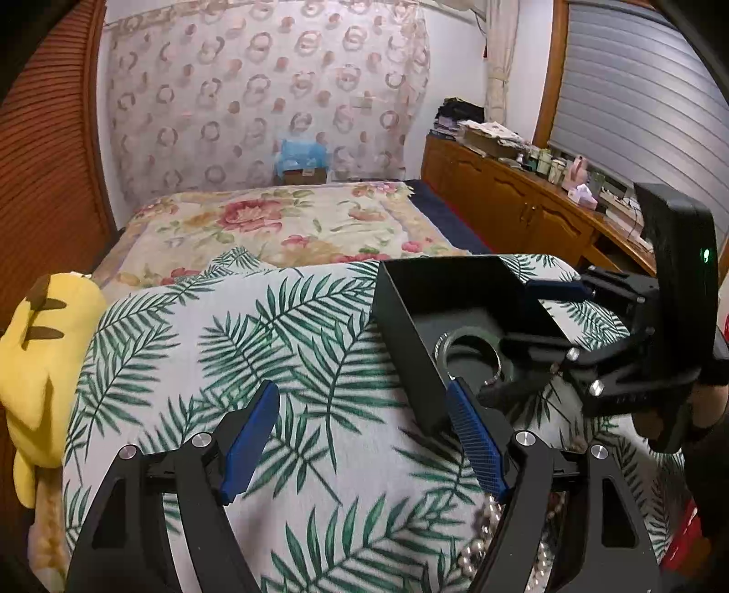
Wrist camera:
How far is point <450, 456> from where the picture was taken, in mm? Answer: 167 mm.
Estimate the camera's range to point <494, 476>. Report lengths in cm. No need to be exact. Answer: 6 cm.
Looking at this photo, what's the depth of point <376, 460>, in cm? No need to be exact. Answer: 16 cm.
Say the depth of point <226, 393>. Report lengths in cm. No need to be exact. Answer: 18 cm.
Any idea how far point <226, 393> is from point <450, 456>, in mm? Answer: 165 mm.
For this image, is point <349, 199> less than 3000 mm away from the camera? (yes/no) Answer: Yes.
